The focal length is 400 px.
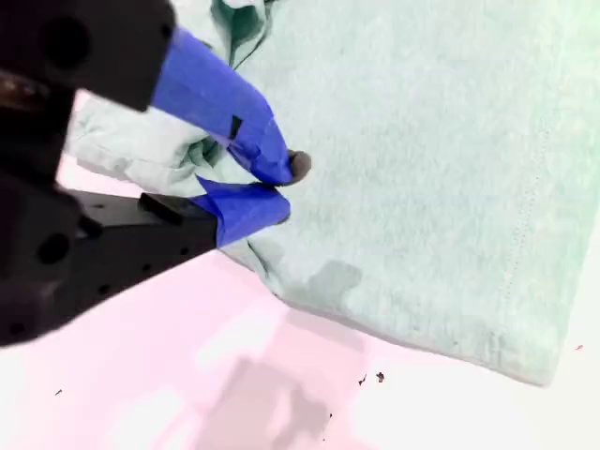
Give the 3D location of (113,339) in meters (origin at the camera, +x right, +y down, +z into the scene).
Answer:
(-0.095, 0.062, 0.189)

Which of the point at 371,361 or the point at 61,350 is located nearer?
the point at 371,361

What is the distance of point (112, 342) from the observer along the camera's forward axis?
7.45 inches

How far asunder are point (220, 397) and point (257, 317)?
3.4 centimetres

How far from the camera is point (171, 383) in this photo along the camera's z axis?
0.548ft

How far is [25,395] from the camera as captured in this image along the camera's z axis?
0.204m

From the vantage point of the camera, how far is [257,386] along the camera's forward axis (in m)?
0.150

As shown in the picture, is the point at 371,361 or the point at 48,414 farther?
the point at 48,414

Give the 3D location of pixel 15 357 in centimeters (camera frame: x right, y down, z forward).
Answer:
(-15.9, 8.1, 21.6)

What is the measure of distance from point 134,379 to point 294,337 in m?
0.080

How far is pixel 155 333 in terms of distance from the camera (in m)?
0.179

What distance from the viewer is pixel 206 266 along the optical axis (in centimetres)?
17.8

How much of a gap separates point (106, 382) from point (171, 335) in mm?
41

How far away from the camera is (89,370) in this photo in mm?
190

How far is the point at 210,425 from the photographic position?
153 millimetres

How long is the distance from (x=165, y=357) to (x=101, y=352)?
40mm

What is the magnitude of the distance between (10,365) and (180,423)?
12.1cm

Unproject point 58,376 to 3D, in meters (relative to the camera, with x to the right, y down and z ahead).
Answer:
(-0.125, 0.084, 0.198)

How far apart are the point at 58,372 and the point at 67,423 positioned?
0.086 feet

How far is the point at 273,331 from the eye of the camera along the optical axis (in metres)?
0.153
